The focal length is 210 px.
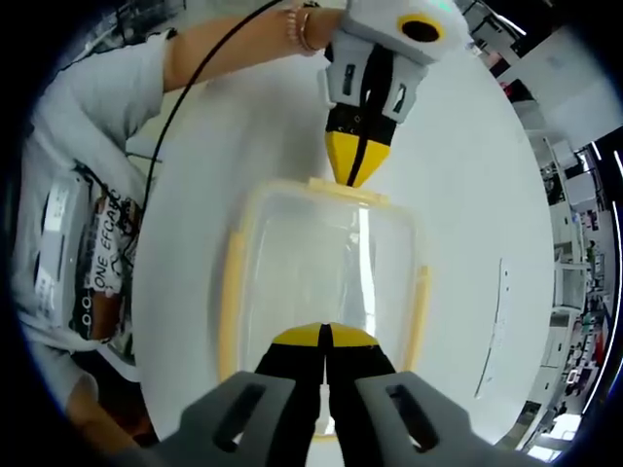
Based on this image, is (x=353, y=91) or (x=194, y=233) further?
(x=194, y=233)

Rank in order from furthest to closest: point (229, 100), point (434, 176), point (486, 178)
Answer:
1. point (486, 178)
2. point (434, 176)
3. point (229, 100)

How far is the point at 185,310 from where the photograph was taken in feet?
0.550

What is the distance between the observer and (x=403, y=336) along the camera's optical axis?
0.217 m

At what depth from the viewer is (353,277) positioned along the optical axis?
215mm

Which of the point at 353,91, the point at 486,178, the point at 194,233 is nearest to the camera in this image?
the point at 353,91

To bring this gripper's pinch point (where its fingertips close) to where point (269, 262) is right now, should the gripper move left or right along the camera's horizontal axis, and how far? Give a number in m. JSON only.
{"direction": "left", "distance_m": 0.065}

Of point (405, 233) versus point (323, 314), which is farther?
point (405, 233)

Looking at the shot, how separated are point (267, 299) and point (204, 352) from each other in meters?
0.096

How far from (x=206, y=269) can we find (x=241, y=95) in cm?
23.5

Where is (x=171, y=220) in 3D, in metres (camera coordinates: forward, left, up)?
(0.179, 0.166, 0.017)

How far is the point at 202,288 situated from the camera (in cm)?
17.7

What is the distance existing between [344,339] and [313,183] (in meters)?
0.108

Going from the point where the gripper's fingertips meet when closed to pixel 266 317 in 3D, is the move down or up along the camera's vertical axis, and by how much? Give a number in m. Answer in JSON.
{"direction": "down", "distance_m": 0.026}

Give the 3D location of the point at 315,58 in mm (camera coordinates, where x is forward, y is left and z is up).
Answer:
(269, 14, 321)

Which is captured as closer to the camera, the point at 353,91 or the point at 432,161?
the point at 353,91

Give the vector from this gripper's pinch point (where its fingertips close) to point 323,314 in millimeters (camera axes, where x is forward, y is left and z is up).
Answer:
(73, 11, -26)

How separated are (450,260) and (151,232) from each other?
38.5 centimetres

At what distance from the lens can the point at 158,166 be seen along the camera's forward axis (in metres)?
0.182

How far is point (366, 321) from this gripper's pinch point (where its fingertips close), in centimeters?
9.8

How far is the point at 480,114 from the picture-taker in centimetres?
38.8

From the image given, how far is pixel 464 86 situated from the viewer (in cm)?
41.2

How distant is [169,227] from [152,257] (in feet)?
0.134

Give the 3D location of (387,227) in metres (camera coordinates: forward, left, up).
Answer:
(0.236, -0.076, 0.010)

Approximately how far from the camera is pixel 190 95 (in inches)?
8.09

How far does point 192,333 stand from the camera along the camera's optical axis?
16.5 cm

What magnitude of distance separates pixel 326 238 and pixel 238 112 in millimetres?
201
